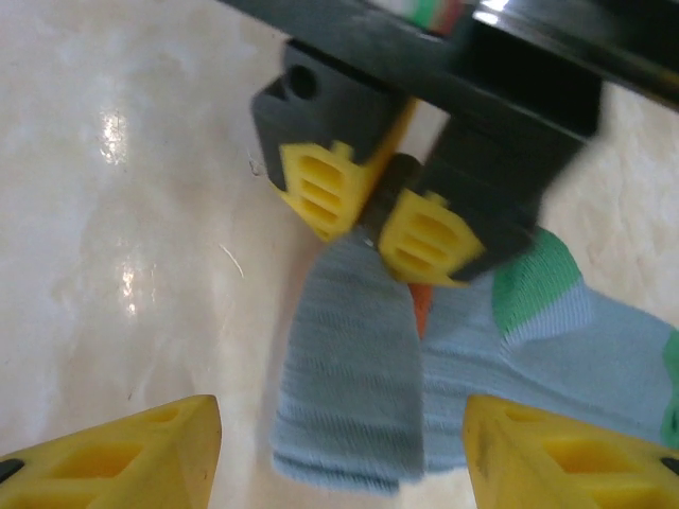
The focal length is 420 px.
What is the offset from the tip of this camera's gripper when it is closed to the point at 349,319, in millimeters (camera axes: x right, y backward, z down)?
(2, -20, -19)

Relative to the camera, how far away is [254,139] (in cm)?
14.0

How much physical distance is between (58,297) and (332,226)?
0.074 meters

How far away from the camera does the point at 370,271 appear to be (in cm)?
11.7

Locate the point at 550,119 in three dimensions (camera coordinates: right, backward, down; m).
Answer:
(0.027, -0.054, -0.018)

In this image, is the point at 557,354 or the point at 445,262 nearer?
the point at 445,262

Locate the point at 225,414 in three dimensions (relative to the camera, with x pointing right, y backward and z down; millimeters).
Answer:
(-33, -120, 45)

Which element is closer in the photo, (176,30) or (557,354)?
(176,30)

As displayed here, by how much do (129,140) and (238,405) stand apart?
0.084m

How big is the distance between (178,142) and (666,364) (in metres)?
0.242

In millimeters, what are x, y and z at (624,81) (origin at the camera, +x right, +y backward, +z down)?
(34, -50, -22)

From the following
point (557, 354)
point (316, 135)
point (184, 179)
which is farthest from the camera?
point (557, 354)

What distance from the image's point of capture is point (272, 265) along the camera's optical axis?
0.442ft

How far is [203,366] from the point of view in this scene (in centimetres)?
11.9

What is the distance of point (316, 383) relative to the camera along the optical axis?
0.107 metres

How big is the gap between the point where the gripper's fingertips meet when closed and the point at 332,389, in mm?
14

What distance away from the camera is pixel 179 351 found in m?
0.117

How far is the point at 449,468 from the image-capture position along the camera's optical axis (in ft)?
0.489

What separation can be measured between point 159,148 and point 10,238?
45 millimetres

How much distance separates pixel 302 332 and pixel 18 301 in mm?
71

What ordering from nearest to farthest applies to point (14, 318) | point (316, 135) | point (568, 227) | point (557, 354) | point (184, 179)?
1. point (316, 135)
2. point (14, 318)
3. point (184, 179)
4. point (557, 354)
5. point (568, 227)

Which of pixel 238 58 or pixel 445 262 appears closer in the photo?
pixel 445 262

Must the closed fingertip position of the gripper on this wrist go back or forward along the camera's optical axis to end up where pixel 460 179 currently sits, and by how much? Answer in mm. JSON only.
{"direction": "back", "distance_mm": 24}

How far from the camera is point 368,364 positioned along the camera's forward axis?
11.0cm

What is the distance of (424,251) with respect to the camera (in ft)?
0.323

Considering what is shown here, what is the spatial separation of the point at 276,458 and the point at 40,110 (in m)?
0.113

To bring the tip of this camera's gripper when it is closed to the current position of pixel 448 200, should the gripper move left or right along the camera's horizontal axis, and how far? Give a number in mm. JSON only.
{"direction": "right", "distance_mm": 19}
